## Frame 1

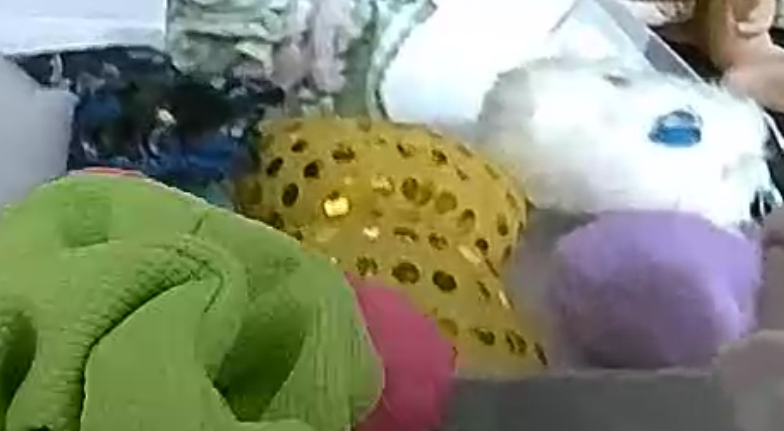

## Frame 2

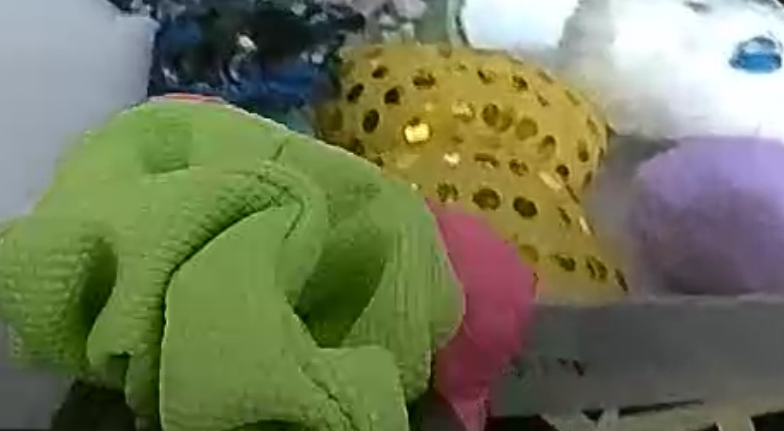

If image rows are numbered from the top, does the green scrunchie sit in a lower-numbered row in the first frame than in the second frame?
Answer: no
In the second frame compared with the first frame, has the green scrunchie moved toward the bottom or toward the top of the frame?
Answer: toward the top
